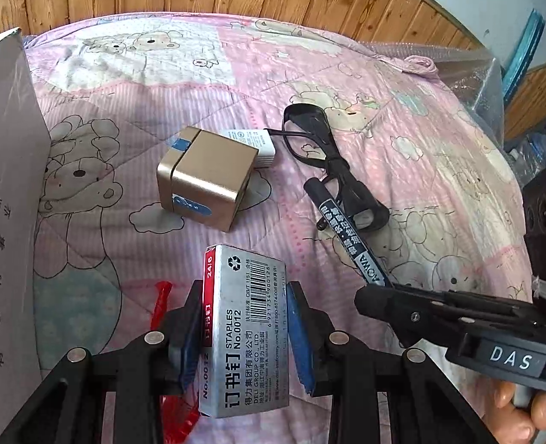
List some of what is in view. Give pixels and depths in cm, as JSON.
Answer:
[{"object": "quilt", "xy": [418, 169], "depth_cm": 30.6}]

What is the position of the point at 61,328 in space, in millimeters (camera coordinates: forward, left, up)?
(115, 129, -68)

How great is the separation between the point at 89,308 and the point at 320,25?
613 millimetres

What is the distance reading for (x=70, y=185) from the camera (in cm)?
16.1

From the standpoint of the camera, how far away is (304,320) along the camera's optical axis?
9.4 centimetres

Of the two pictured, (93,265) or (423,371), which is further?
(93,265)

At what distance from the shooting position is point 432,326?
0.109 meters

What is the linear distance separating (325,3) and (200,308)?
1.919 ft

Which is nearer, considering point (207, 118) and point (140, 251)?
point (140, 251)

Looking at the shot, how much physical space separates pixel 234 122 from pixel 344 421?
0.816ft

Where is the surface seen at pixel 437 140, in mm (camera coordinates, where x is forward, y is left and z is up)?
(382, -293, 140)

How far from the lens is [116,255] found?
15.1 centimetres

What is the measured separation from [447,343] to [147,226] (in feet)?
0.629

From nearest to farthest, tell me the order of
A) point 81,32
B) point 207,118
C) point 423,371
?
1. point 423,371
2. point 207,118
3. point 81,32

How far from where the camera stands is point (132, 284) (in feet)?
0.477

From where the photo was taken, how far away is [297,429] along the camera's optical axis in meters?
0.129

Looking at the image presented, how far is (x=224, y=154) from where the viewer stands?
15.9cm

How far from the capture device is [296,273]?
0.183m
